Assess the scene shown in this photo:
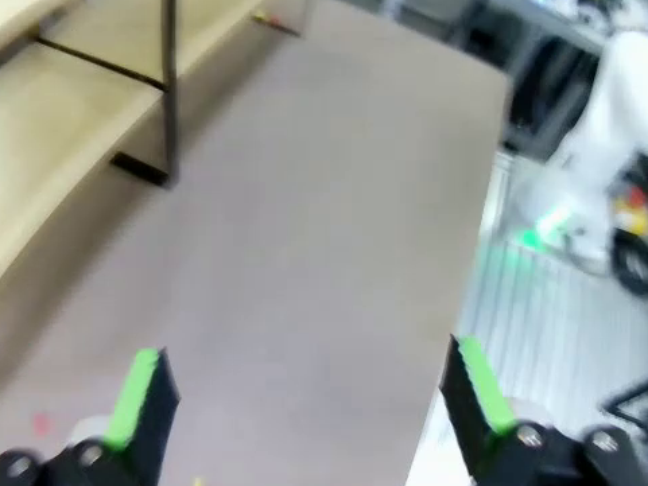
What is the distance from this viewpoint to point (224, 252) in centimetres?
55.3

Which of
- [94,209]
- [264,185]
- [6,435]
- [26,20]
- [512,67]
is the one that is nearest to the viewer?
[26,20]

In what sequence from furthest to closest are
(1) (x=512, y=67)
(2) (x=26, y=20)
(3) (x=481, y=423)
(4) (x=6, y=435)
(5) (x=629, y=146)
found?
(1) (x=512, y=67) → (5) (x=629, y=146) → (4) (x=6, y=435) → (2) (x=26, y=20) → (3) (x=481, y=423)

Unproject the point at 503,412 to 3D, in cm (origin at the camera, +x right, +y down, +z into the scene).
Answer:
(4.2, 4.0, 10.6)

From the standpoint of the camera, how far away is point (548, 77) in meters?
1.763

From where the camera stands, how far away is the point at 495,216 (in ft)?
2.868

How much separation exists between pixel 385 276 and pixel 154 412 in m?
0.483

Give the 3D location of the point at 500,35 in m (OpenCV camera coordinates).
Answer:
(0.823, -0.952, 2.022)

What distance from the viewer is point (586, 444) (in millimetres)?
90

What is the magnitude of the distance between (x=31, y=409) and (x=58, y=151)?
255 millimetres

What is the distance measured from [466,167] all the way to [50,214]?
1.901ft

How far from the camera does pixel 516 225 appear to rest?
0.864 m

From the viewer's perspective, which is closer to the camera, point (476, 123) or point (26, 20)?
point (26, 20)

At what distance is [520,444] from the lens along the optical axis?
0.092 metres

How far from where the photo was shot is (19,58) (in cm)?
44.3

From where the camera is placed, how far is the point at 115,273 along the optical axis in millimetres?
505

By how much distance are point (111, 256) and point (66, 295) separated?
0.069 m

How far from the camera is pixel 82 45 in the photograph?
1.545ft

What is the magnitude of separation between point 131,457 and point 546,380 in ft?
2.471

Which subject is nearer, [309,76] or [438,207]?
[438,207]

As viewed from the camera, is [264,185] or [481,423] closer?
[481,423]

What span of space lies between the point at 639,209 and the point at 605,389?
39.6 centimetres

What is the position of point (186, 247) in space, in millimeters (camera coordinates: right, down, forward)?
(-157, 5, 545)
